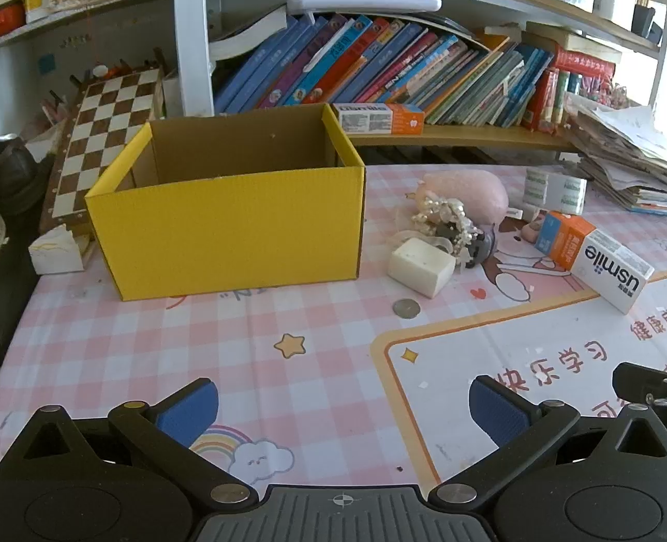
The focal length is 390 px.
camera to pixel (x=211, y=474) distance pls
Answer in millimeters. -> Around 64 mm.
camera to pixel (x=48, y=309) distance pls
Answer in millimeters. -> Around 333 mm.
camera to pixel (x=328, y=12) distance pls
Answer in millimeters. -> Around 522 mm.
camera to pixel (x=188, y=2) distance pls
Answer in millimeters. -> Around 385 mm.
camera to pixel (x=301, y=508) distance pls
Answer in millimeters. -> Around 55 mm.
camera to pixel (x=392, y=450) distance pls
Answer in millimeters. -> Around 242 mm.
